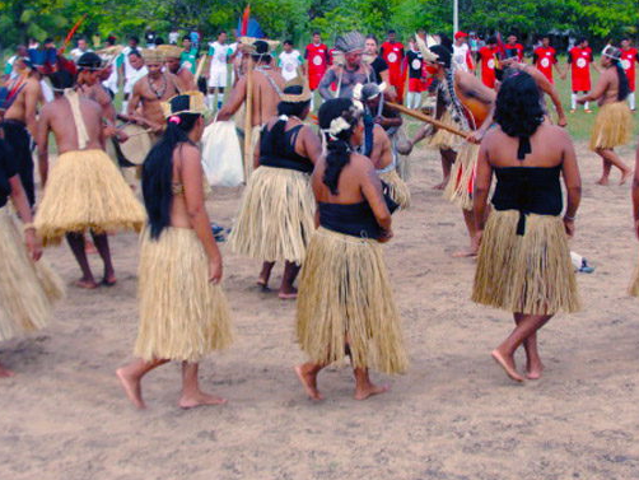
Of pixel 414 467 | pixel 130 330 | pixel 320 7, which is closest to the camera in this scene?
pixel 414 467

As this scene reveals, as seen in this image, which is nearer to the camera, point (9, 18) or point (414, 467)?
point (414, 467)

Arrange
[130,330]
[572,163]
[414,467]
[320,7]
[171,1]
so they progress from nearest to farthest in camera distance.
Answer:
[414,467], [572,163], [130,330], [171,1], [320,7]

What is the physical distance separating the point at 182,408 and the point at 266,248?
6.74 feet

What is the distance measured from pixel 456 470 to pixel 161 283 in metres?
1.73

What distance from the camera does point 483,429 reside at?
13.9ft

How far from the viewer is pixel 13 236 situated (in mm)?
5152

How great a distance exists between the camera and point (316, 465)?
3.92 metres

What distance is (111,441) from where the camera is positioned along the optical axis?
422 cm

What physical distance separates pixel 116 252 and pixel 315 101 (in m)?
14.3

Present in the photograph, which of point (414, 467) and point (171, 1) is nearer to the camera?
point (414, 467)

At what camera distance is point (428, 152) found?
1383cm

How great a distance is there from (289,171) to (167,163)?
219 cm

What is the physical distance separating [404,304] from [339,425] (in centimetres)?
218

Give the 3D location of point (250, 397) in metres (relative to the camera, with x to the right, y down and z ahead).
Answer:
(-0.39, 0.88, 4.78)

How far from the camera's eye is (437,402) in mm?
4622

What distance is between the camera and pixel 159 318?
439 cm

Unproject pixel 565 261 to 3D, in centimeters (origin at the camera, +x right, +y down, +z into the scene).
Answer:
(138, 12, 475)

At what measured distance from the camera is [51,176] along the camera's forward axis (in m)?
6.64

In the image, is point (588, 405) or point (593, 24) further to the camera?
point (593, 24)

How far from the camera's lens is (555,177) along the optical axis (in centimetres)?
468

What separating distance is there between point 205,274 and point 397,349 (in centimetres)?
108

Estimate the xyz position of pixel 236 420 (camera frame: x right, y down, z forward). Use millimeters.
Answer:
(-431, 934, 4449)
